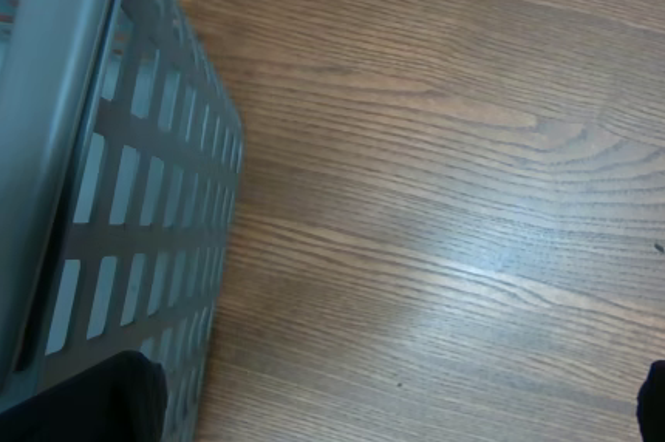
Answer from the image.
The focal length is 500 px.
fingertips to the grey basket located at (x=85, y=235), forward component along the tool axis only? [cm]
4.6 cm.

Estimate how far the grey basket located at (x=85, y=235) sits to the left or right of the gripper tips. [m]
0.083 m left.

